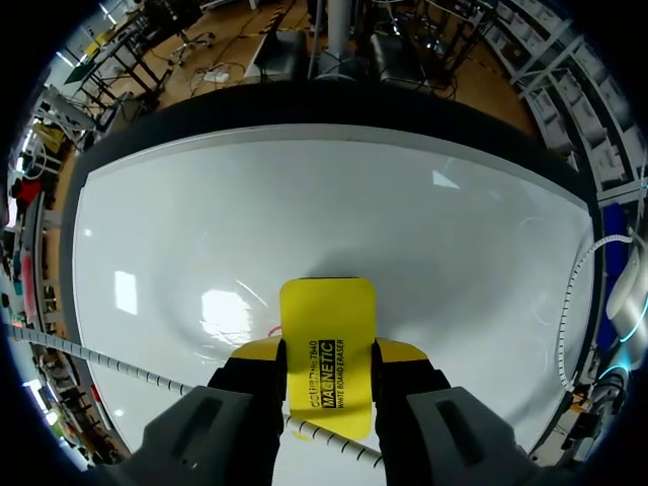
How far does the spot at pixel (246, 301) sit from the spot at pixel (442, 178)? Give it in inches. Just the number.
7.0

Looking at this photo, what's the depth of the whiteboard at (455, 233)? Give it in inches. Just the number.
5.7

Can you tell if the eraser at (328, 334) is closer to the camera than the spot at pixel (284, 241)?
yes

Is it the case that the spot at pixel (422, 248) is closer to the camera than the spot at pixel (367, 340)?
no

